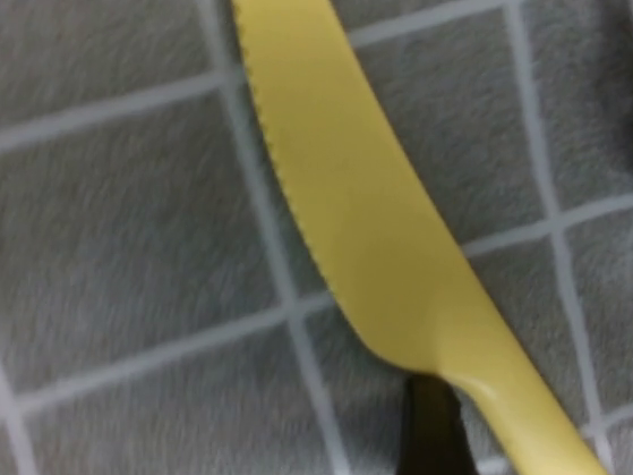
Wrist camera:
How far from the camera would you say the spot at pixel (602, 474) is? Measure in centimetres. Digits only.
12.4
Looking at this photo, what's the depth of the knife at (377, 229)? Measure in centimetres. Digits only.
11.1
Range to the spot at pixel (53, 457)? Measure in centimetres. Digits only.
10.8
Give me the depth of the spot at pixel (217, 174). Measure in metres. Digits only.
0.107
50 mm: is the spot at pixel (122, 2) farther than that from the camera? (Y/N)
Y
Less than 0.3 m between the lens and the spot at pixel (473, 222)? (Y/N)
Y
